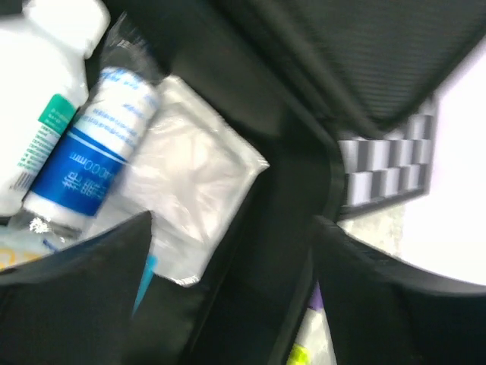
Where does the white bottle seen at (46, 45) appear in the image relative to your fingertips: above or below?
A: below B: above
B

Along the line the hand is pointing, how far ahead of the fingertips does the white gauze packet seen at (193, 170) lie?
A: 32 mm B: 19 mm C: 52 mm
C

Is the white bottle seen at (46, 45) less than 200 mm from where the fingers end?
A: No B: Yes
B

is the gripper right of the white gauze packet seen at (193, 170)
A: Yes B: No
A

